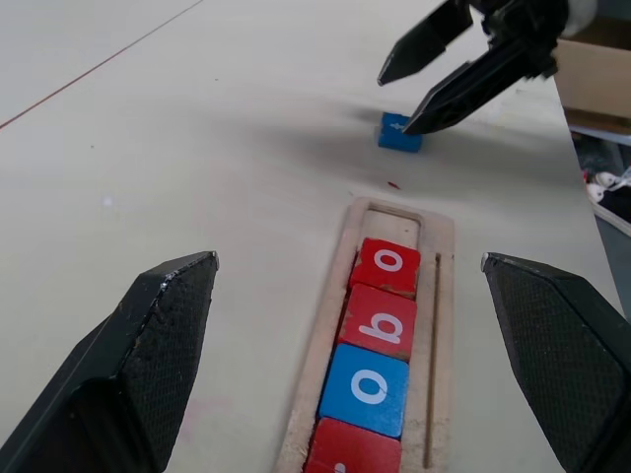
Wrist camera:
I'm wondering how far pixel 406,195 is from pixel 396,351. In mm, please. 112 millimetres
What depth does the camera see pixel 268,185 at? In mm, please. 233 millimetres
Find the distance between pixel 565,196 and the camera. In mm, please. 253 millimetres
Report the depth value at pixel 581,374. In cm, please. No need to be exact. 7 centimetres
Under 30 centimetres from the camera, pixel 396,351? yep
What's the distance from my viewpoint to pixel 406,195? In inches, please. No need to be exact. 9 inches
